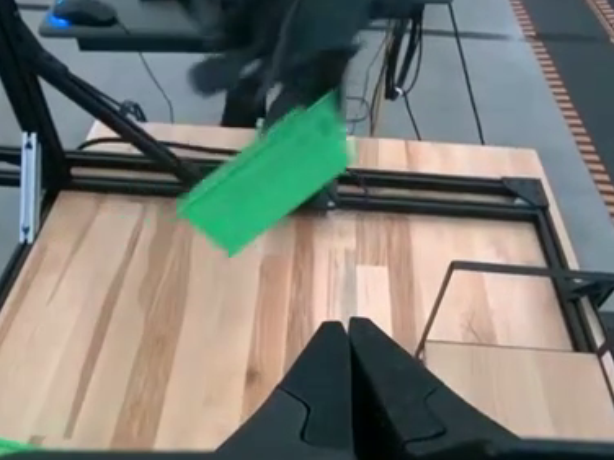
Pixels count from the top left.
Q1. What distance is the spot at pixel <306, 276> from the camera at? Reply in plain English.
A1. Its depth is about 73 cm.

Q2. Tell me which of the spot at pixel <249, 349> and the spot at pixel <480, 163> sits nearer to the lens. Reply in plain English.
A2. The spot at pixel <249, 349> is nearer.

Q3. Compute the norm of the vector from the spot at pixel <480, 163> to the spot at pixel <591, 147>. Reply in plain English.
A3. Roughly 178 cm in a straight line.

Q4. What depth would a depth sensor at the camera report for the spot at pixel <384, 12>? Reply in plain English.
A4. The depth is 40 cm.

